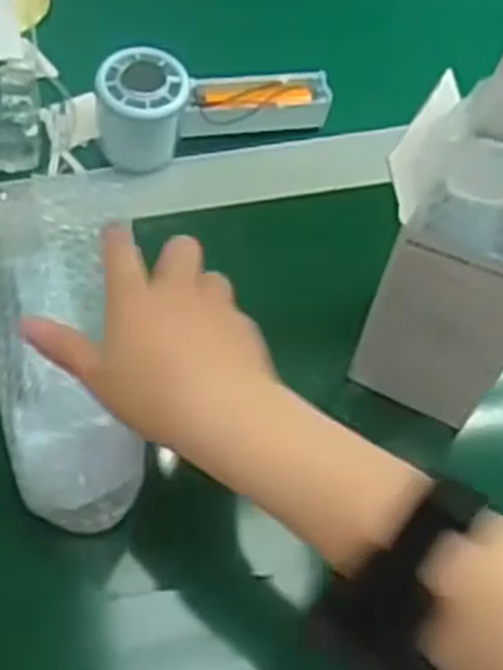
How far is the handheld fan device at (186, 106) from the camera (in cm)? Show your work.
Opposite edges: (98, 130), (324, 72)
Physical size ~ 15.1 cm
Size in the image = sqrt((324 - 98)**2 + (130 - 72)**2) = 233 px
Focal length ~ 920 px
Depth = focal length * physical size / size in the image = 920 * 15.1 / 233 = 59.6 cm
